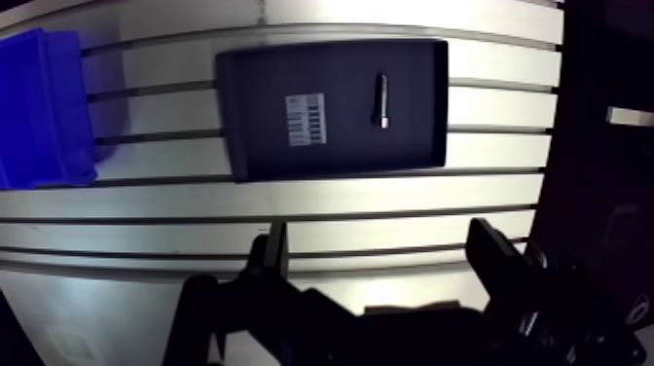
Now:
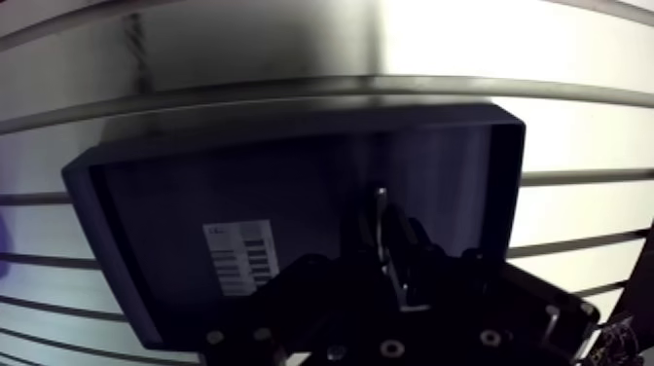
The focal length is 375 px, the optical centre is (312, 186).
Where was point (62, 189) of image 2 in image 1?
[191, 80]
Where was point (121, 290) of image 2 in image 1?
[231, 134]
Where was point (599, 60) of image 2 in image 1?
[494, 20]
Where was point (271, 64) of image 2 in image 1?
[329, 16]
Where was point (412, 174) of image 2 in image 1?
[395, 72]
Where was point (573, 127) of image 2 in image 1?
[482, 54]
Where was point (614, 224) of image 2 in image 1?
[522, 119]
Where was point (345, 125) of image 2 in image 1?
[364, 43]
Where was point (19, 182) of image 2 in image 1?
[155, 77]
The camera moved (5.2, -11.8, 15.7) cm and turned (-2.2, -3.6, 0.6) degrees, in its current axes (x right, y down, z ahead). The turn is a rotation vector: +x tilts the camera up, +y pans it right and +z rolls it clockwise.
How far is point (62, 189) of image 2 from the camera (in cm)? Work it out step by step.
Match in image 1: (191, 80)
Lens distortion: too large to triangulate
Depth by eye ≈ 18.7 cm
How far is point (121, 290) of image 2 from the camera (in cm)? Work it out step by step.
Match in image 1: (231, 134)
Lens distortion: too large to triangulate
Depth by eye ≈ 18.1 cm
